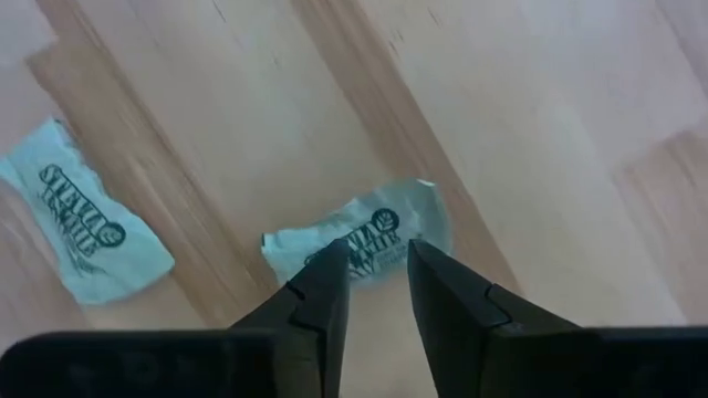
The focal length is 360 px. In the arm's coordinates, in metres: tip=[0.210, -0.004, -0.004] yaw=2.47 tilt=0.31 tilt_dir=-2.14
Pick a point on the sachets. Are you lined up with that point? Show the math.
Sachets: pixel (365, 239)
Where the gripper would land: (386, 255)
Gap right in the picture: about -0.007 m
Gap up in the picture: about 0.005 m
Picture right, in the arm's axes = (cos(yaw), sin(yaw)) = (cos(2.47), sin(2.47)) = (-0.783, 0.622)
Picture up, in the arm's axes = (-sin(yaw), cos(yaw)) = (-0.622, -0.783)
Move = gap right * picture right + gap up * picture up = -0.007 * (-0.783, 0.622) + 0.005 * (-0.622, -0.783) = (0.002, -0.008) m
Target = tip + move = (0.210, -0.004) + (0.002, -0.008) = (0.212, -0.012) m
Length of the move = sqrt(0.002^2 + (-0.008)^2) = 0.008 m
Lined up (within 0.02 m)? 0.008 < 0.02, so yes
